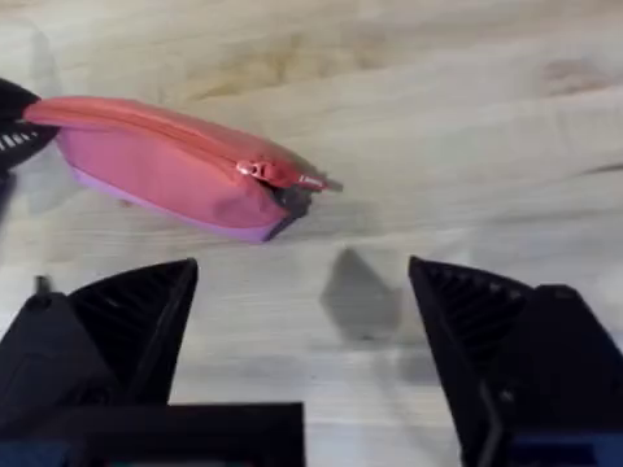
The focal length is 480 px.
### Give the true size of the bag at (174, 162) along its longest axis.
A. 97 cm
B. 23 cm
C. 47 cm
B

